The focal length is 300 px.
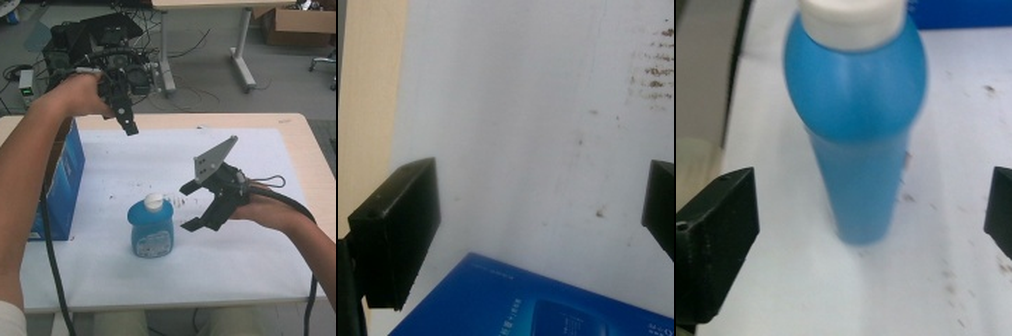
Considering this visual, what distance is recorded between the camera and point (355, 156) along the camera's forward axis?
39.3cm

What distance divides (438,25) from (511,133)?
13.7 centimetres

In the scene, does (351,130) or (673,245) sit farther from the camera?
(351,130)

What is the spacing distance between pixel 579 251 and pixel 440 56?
9.95 inches

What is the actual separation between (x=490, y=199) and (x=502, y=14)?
0.190 m

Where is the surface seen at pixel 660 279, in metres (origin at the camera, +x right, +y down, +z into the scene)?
(0.156, 0.112, 0.302)

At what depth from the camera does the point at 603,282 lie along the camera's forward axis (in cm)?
31.7

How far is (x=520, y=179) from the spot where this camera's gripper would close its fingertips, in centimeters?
20.9

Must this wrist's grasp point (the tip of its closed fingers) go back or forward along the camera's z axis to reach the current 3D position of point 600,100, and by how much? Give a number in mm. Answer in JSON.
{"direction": "forward", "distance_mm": 176}

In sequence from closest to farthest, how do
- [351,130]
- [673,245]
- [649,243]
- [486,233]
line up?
[673,245]
[649,243]
[486,233]
[351,130]

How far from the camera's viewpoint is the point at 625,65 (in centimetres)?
27.9

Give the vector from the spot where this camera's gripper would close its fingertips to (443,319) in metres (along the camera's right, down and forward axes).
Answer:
(-0.060, 0.110, 0.121)

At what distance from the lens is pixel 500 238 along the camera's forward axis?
33.9cm

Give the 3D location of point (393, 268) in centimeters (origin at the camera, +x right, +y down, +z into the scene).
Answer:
(-2.8, 2.5, 7.5)

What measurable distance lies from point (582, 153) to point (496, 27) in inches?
6.00

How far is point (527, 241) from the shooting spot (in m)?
0.331

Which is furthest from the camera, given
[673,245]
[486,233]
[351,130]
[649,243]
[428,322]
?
[351,130]

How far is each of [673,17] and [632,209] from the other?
0.587ft

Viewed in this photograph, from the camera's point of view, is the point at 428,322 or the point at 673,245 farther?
the point at 428,322

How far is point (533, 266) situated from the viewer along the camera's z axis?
1.096 feet

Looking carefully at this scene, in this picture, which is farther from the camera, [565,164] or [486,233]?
[486,233]

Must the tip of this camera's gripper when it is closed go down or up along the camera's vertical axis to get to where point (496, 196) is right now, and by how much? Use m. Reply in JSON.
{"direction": "down", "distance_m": 0.024}

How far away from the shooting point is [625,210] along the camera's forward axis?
0.985 feet

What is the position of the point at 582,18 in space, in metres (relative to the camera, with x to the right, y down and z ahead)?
(0.072, -0.140, 0.282)

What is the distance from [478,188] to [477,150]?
0.137ft

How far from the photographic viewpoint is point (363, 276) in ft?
0.244

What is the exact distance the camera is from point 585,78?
0.953 ft
